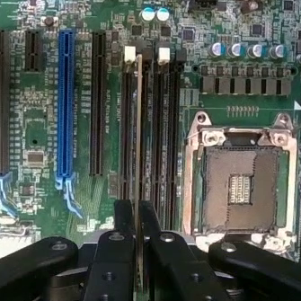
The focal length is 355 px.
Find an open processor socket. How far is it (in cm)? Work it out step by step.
Position in the image: (240, 184)
Edges: (183, 181), (295, 183)
Size in the image = sqrt((295 - 183)**2 + (183 - 181)**2) = 112 px
Real size ~ 7.7 cm
Distance = focal length * real size / size in the image = 355 * 7.7 / 112 = 24.4 cm
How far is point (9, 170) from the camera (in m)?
0.225
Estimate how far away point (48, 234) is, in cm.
22.9
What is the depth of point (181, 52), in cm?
20.9
